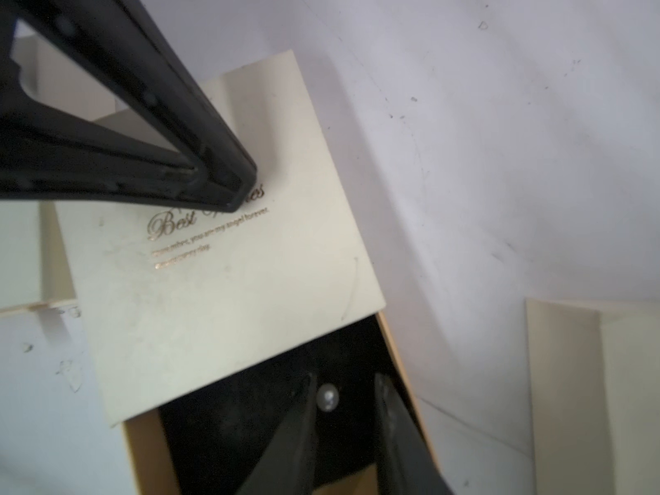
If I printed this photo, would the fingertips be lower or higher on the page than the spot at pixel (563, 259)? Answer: The fingertips are lower in the photo.
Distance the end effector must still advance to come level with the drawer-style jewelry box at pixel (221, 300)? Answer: 0.009 m or so.
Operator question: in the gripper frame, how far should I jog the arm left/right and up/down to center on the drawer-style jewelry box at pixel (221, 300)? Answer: Go 0.040 m left and 0.032 m up.
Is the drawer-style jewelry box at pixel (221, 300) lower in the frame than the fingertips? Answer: No.
